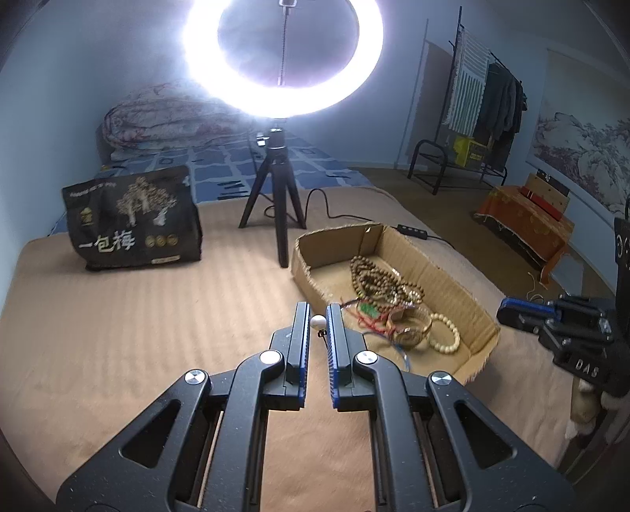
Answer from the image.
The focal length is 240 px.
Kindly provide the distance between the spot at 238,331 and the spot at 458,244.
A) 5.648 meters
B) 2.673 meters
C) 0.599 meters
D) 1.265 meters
D
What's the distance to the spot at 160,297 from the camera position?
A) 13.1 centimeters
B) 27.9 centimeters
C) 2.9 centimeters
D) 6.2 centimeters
B
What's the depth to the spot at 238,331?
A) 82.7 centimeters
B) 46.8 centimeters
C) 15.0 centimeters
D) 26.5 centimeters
D
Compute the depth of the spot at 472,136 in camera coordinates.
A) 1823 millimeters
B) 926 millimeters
A
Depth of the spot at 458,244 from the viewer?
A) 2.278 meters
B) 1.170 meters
B
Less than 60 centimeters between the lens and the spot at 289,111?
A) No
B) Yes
B
